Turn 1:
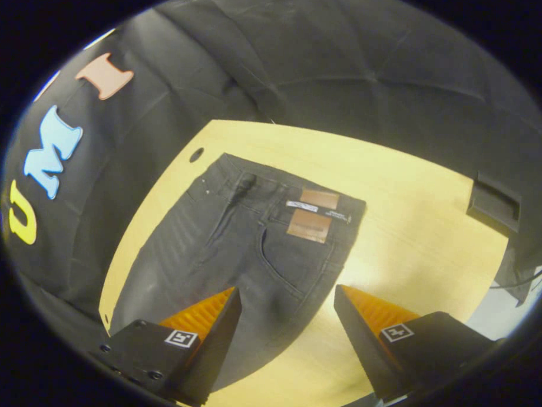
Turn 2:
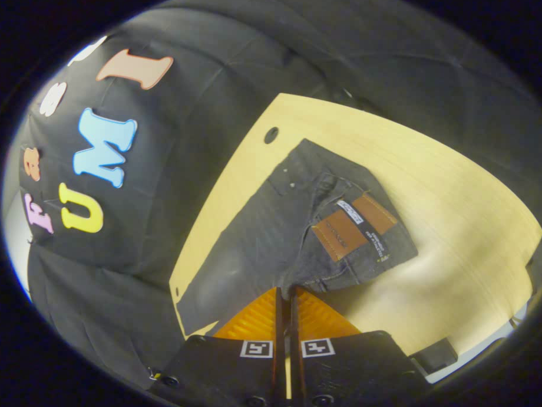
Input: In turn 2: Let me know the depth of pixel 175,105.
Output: 21.7 inches.
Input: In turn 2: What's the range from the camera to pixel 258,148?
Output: 20.8 inches.
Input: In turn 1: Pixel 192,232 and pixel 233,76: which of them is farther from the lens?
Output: Pixel 233,76.
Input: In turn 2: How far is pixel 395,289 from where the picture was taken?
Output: 6.9 inches.
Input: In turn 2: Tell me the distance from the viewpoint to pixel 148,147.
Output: 23.8 inches.
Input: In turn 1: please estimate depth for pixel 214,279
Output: 9.4 inches.
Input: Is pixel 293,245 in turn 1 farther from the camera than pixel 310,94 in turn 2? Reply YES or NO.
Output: NO.
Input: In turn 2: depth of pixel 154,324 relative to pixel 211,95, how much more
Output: 25.7 inches.
